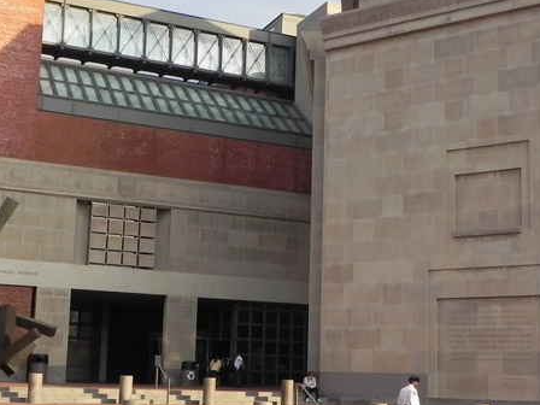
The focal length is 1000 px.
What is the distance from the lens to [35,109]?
143 ft

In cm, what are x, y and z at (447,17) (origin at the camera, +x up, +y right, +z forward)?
(609, 585, 3309)

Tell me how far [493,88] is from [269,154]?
724 inches

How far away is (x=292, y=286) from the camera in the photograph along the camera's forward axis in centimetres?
4700

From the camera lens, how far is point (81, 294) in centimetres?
4424

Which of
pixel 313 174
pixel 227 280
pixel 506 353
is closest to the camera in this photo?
pixel 506 353

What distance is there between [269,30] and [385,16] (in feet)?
85.6

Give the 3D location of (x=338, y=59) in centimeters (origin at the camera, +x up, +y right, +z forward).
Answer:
(513, 244, 3601)

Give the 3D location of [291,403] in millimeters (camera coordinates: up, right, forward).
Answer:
(-6158, 643, 30871)

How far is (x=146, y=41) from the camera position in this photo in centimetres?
5381

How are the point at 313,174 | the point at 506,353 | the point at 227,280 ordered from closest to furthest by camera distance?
the point at 506,353 < the point at 313,174 < the point at 227,280

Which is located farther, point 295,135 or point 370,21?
point 295,135

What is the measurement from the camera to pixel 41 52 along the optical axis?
156ft

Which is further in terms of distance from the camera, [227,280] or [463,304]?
[227,280]

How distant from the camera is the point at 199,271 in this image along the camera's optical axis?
4464 cm

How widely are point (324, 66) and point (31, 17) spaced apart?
14.4 m

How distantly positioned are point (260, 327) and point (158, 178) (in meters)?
8.48

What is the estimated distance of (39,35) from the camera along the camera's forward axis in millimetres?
44007

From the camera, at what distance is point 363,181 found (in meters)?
34.5

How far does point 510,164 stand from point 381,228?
493 centimetres

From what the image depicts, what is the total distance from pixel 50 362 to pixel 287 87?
22.8 metres

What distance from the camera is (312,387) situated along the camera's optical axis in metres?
32.3

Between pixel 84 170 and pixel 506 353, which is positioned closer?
pixel 506 353
